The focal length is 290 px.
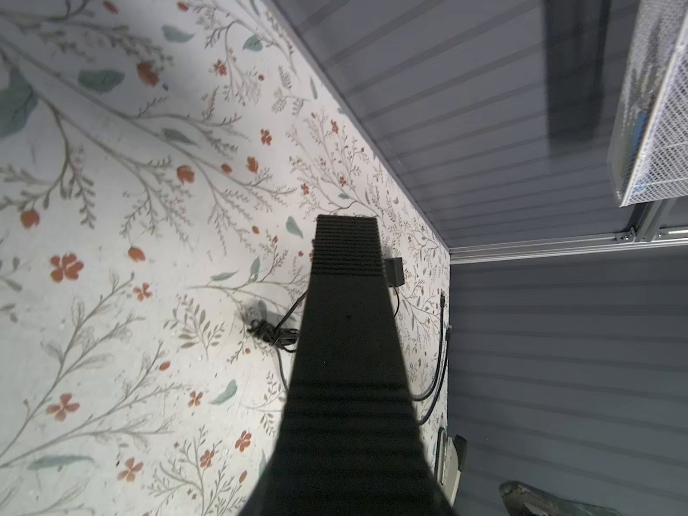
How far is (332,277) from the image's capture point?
82 millimetres

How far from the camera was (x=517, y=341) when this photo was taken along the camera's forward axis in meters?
0.800

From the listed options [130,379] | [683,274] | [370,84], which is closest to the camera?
[130,379]

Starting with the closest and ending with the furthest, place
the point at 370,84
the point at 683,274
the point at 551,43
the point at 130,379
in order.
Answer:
the point at 130,379
the point at 551,43
the point at 370,84
the point at 683,274

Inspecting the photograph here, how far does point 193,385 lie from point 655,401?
0.901 meters

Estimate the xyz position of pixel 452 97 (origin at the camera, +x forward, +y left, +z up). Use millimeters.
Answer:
(467, -174, 241)

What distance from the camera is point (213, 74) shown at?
0.910ft

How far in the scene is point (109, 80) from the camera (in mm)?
208

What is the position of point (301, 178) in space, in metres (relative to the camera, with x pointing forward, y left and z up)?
(0.368, 0.054, 0.094)

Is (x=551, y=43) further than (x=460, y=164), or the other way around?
(x=460, y=164)

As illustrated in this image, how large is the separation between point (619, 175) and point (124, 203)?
602 millimetres

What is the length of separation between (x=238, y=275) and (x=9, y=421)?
16.2cm

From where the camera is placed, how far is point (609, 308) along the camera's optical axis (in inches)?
28.06

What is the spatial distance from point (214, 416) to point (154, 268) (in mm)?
130

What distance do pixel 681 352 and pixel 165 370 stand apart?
96.1cm

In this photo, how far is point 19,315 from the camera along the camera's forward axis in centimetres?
16.5

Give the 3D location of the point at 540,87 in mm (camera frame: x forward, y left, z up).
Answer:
(428, -291, 236)

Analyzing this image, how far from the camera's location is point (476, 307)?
2.917 ft

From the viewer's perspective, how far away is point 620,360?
671mm

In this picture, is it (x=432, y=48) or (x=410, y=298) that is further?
(x=410, y=298)

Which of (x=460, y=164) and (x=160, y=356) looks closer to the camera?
(x=160, y=356)

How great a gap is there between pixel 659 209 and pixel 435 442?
659mm

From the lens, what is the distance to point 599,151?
51.4 centimetres
